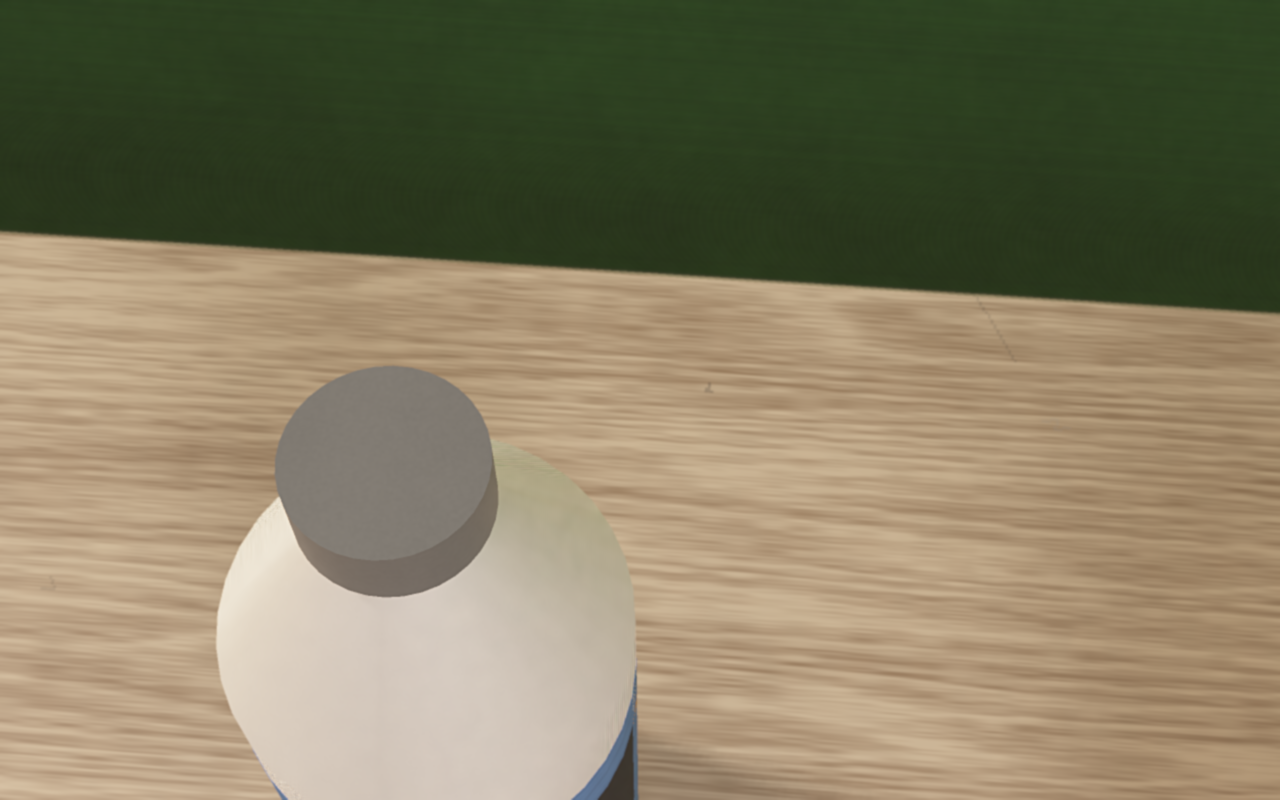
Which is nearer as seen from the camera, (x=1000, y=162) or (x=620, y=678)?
(x=620, y=678)

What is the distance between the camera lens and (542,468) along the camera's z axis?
0.320m

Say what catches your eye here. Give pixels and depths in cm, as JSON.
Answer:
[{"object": "bottle", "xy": [428, 611], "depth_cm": 27.6}]

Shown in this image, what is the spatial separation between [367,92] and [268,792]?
0.373m

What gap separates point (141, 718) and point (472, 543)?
20.9 cm

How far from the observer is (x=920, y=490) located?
473 millimetres

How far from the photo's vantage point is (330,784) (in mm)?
297

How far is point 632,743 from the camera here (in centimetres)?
34.9

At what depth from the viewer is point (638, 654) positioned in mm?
453

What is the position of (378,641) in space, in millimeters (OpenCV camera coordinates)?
(-38, 35, 279)

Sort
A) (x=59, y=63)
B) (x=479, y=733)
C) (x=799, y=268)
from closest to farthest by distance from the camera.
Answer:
(x=479, y=733)
(x=59, y=63)
(x=799, y=268)

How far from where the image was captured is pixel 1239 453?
0.477 meters

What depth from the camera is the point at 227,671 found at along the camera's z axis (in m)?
0.307

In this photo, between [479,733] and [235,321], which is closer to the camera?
[479,733]

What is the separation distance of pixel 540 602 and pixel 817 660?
0.174 m

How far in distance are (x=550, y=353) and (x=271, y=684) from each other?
20.7 centimetres

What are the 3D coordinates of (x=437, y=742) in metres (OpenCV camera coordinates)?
(-0.031, 0.052, 0.290)

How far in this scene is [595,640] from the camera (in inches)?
11.92
